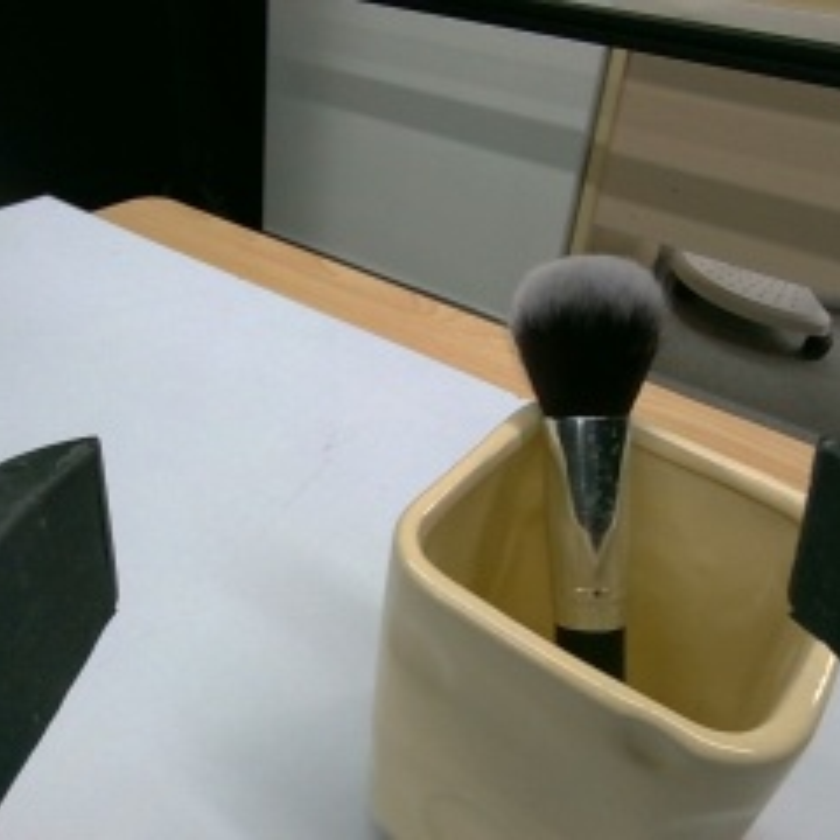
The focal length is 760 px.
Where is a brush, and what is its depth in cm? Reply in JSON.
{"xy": [586, 302], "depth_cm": 17.1}
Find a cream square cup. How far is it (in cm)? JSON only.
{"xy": [530, 747], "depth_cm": 14.3}
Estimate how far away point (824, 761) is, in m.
0.239
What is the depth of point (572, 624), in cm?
18.3
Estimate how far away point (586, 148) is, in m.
1.318
